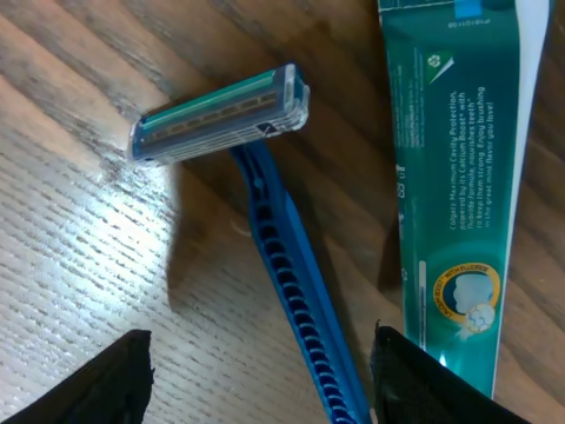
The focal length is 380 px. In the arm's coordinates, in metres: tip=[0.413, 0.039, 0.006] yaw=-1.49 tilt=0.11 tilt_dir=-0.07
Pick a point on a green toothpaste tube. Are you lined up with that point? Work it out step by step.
Green toothpaste tube: at (457, 177)
Where the gripper would land: (249, 311)
Gap right in the picture ≈ 0.044 m
Gap up in the picture ≈ 0.044 m
Picture right, in the arm's axes = (cos(yaw), sin(yaw)) = (cos(-1.49), sin(-1.49)) = (0.081, -0.997)
Picture up, in the arm's axes = (-sin(yaw), cos(yaw)) = (0.997, 0.081)
Move = gap right × picture right + gap up × picture up = 0.044 × (0.081, -0.997) + 0.044 × (0.997, 0.081) = (0.047, -0.040) m
Goal = tip + move = (0.413, 0.039) + (0.047, -0.040) = (0.460, -0.001) m
Distance to move = √(0.047² + (-0.040)²) = 0.062 m
Lined up (within 0.02 m)? 0.062 ≥ 0.02, so no
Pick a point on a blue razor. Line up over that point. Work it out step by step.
Blue razor: at (278, 240)
Where the gripper would land: (249, 311)
Gap right in the picture ≈ 0.006 m
Gap up in the picture ≈ 0.026 m
Picture right, in the arm's axes = (cos(yaw), sin(yaw)) = (cos(-1.49), sin(-1.49)) = (0.081, -0.997)
Picture up, in the arm's axes = (-sin(yaw), cos(yaw)) = (0.997, 0.081)
Move = gap right × picture right + gap up × picture up = 0.006 × (0.081, -0.997) + 0.026 × (0.997, 0.081) = (0.026, -0.004) m
Goal = tip + move = (0.413, 0.039) + (0.026, -0.004) = (0.439, 0.035) m
Distance to move = √(0.026² + (-0.004)²) = 0.026 m
Lined up before the move (within 0.02 m)? 0.026 ≥ 0.02, so no
